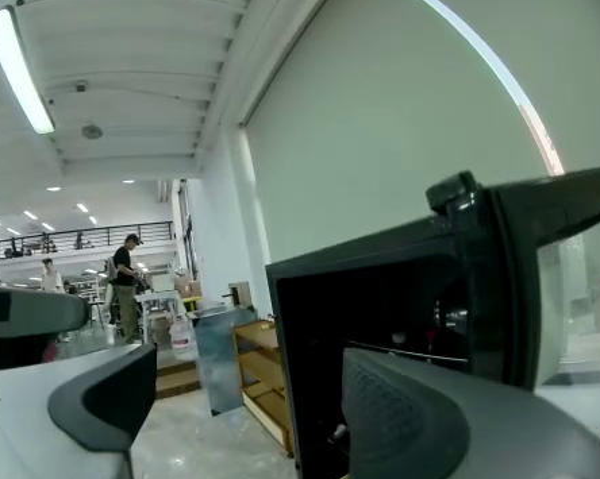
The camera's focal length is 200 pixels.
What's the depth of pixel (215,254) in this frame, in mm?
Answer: ~2333 mm
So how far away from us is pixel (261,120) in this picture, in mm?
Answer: ~1614 mm
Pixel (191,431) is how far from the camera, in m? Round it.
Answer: ~0.90 m
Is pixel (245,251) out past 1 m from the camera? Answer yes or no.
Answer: Yes
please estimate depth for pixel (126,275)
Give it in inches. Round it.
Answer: ~84 in
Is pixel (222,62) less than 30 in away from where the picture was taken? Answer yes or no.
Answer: No
